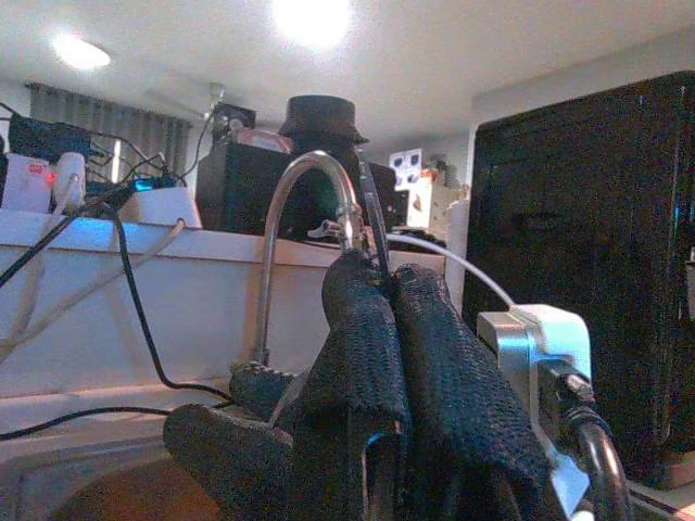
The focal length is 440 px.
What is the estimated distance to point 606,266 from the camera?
1.772 feet

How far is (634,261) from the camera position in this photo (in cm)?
51.7

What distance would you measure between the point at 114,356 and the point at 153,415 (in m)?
0.09

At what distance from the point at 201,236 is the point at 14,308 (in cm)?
20.3

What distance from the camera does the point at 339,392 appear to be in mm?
60

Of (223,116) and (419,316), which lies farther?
(223,116)

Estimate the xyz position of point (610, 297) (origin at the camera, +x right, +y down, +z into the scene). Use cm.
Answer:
(31.7, 4.2, 53.5)

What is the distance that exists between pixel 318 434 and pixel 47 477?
1.528 ft

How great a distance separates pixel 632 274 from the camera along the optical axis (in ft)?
1.70

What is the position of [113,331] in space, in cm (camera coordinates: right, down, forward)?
(-27.5, 7.9, 50.6)

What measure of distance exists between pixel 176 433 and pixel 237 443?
0.087 ft

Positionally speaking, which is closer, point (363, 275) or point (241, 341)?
point (363, 275)

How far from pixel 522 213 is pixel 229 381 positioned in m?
0.47

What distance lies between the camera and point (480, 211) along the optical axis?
0.69 meters

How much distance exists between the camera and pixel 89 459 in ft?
1.41

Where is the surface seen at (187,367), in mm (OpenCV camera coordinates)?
(-210, 133, 564)

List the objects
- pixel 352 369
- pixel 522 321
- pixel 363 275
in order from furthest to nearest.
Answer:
pixel 522 321, pixel 363 275, pixel 352 369

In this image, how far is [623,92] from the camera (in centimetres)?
53.3

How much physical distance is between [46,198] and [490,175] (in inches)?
23.53

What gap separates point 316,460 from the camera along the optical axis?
0.06 meters

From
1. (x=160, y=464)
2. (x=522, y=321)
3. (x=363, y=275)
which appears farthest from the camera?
(x=160, y=464)

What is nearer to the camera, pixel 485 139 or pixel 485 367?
pixel 485 367

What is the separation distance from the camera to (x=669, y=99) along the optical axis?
498 millimetres
